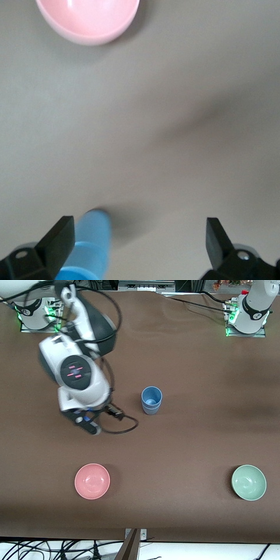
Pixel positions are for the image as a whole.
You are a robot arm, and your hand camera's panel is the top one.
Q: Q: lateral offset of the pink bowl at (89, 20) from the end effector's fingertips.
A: Left: 8.6 cm.
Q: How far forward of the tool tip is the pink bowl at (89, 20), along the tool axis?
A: 19.1 cm.
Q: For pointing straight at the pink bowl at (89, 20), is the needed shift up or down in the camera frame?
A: Up.
